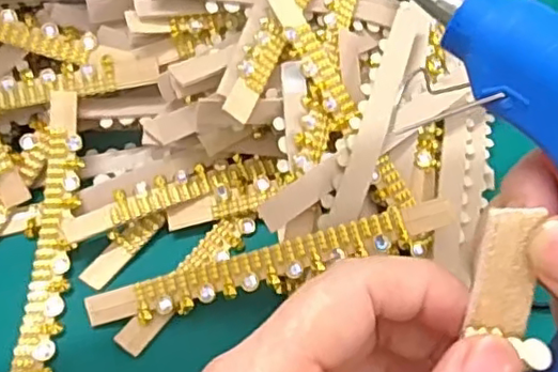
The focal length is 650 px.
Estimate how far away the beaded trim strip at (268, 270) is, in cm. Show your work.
Edges: (88, 319), (452, 216)
Actual size ≈ 20.1 cm
Apparent size = √((452 - 88)² + (319 - 216)²) = 378 px
Depth = focal length × actual size / apparent size = 650 × 20.1 / 378 = 34.6 cm
